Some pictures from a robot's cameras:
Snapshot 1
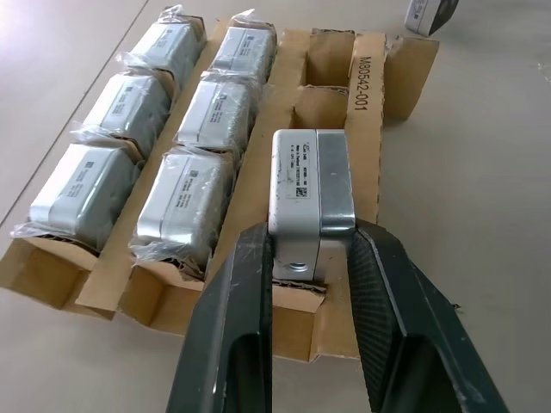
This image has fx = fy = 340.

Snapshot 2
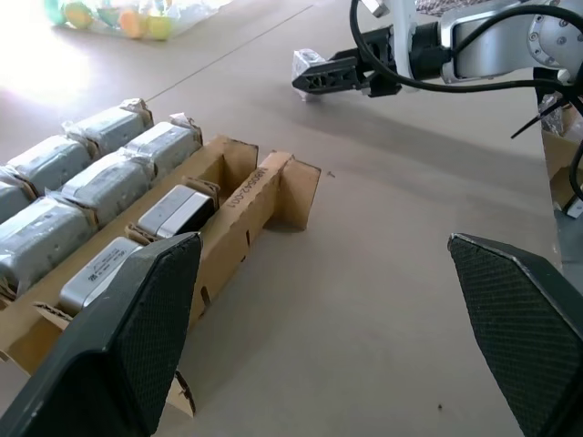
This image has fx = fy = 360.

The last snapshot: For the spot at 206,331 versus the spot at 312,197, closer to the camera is the spot at 206,331.
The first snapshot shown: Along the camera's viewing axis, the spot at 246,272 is 7.1cm out.
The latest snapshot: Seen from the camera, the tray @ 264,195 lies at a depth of 22.0cm.
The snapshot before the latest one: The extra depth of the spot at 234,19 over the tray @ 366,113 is 2.5cm.
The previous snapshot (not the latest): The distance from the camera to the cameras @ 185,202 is 12.4cm.
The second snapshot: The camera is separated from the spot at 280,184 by 23.6cm.
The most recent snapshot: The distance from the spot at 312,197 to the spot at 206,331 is 10.3cm.
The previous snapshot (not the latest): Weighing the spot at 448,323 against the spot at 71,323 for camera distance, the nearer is the spot at 448,323.
